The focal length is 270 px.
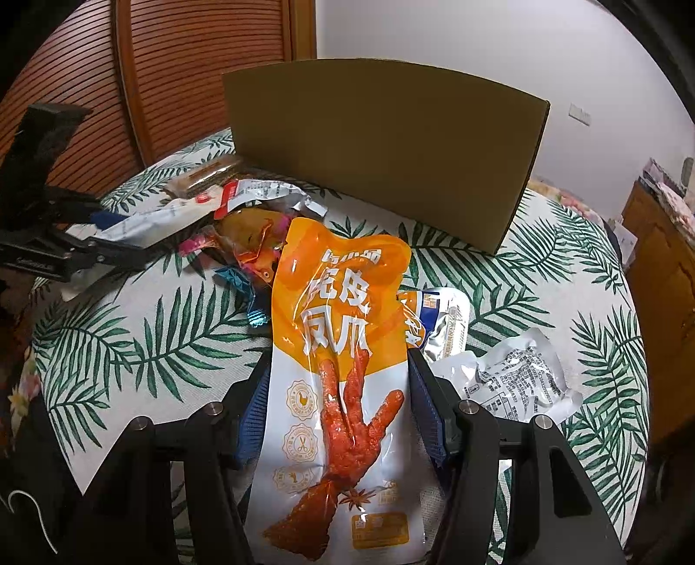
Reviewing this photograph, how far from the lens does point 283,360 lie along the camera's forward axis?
10.3cm

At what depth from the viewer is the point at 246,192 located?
0.173 m

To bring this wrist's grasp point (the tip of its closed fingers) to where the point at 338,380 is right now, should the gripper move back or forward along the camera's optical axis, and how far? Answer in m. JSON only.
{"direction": "back", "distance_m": 0.028}

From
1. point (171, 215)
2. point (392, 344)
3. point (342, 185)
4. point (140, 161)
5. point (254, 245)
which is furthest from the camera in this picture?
point (140, 161)

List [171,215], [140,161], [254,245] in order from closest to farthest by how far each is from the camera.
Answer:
[254,245]
[171,215]
[140,161]

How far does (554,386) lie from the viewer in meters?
0.101

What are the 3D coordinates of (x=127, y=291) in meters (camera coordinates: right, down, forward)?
(-0.166, 0.003, 0.160)

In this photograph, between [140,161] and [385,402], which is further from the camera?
[140,161]

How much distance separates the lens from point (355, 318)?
0.380 feet

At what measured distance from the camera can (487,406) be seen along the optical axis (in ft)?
0.314

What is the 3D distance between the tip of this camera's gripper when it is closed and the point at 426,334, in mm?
45

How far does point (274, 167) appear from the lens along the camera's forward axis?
0.264 m

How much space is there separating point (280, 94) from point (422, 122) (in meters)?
0.132

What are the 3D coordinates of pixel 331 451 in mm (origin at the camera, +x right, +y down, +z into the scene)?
(-3, 61, 87)

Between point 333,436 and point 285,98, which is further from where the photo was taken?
point 285,98

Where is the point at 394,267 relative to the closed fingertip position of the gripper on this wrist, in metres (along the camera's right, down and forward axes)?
(0.027, -0.047, 0.007)

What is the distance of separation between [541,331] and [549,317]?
1.9 centimetres

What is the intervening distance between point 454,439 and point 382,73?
19.9cm

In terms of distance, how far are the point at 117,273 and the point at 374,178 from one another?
0.780 feet

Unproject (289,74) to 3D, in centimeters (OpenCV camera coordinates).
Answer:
(-4.3, -17.8, 16.8)

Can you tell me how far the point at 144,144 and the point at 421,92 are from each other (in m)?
0.827

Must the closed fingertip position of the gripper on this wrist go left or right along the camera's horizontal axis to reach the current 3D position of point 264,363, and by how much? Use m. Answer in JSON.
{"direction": "left", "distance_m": 0.031}

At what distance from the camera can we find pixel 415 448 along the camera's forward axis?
92 millimetres

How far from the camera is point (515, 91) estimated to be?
9.5 centimetres

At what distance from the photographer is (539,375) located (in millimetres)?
103

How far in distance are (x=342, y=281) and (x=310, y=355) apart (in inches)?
1.48

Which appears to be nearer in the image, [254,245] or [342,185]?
[254,245]
